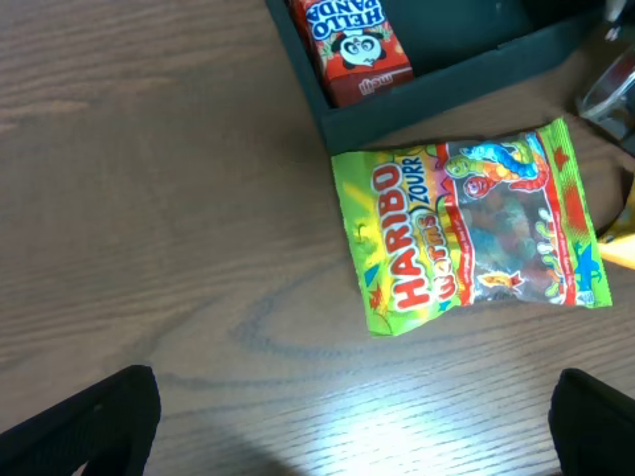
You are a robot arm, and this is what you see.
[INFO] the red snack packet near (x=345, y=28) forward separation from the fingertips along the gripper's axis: 258 millimetres.
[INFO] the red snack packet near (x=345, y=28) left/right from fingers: 4 millimetres left.
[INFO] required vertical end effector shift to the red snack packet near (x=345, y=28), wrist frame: 73 millimetres up.
